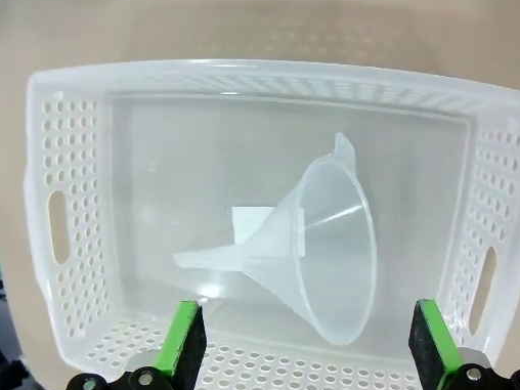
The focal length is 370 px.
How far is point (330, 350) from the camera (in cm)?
27.2
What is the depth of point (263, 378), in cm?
24.6
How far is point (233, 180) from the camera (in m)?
0.251
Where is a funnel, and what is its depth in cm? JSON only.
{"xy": [325, 282], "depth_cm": 25.7}
